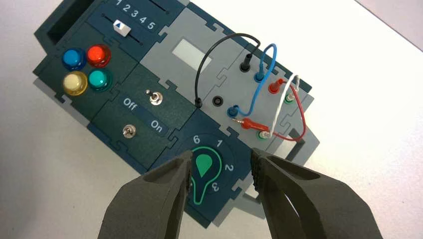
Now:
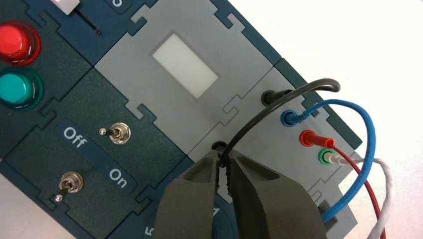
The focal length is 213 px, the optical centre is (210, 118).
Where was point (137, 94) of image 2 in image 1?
[164, 75]
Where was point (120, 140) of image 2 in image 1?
[156, 102]
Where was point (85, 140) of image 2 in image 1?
[136, 105]
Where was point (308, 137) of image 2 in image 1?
[273, 87]
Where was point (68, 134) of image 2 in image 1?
[126, 102]
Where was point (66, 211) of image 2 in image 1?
[126, 150]
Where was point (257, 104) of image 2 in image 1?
[238, 71]
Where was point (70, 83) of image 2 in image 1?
[126, 73]
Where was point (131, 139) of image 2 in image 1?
[163, 101]
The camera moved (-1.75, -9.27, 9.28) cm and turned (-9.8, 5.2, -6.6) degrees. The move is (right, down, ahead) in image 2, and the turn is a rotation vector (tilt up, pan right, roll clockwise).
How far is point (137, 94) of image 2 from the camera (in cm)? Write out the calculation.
In image 1: (164, 75)
Lens distortion: small
Corrected for the turn = (164, 75) rotated by (9.8, -5.2, 6.6) degrees = (148, 27)
Disparity in y = 27 − 94 = -67 px
Pixels from centre = 27 − 118 = -91 px
Depth = (focal length × move down − pixels from centre × move ahead) / disparity = (213 × (-9.27) − (-91) × 9.28) / (-67) = (-1974.51 − (-844.48)) / (-67) = -1130.03 / (-67) = 16.9 cm
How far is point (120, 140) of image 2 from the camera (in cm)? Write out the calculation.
In image 1: (156, 102)
Lens distortion: small
Corrected for the turn = (156, 102) rotated by (9.8, -5.2, 6.6) degrees = (137, 56)
Disparity in y = 56 − 140 = -84 px
Pixels from centre = 56 − 118 = -62 px
Depth = (focal length × move down − pixels from centre × move ahead) / disparity = (213 × (-9.27) − (-62) × 9.28) / (-84) = (-1974.51 − (-575.36)) / (-84) = -1399.15 / (-84) = 16.7 cm
